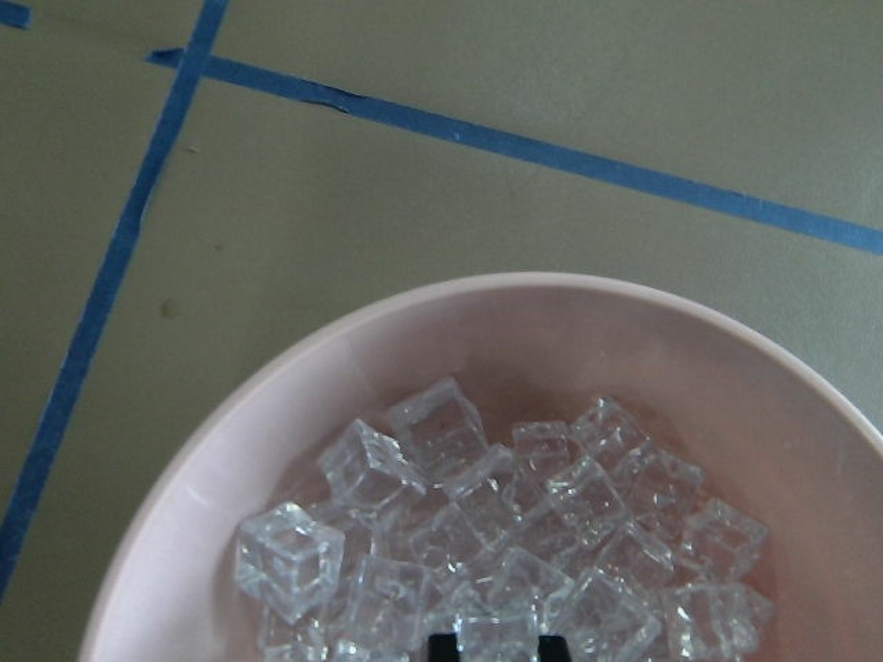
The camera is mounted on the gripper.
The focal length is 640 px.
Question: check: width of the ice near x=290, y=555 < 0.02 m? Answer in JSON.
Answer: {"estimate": false}

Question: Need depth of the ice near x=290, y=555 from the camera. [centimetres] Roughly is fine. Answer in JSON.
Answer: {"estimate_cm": 19}

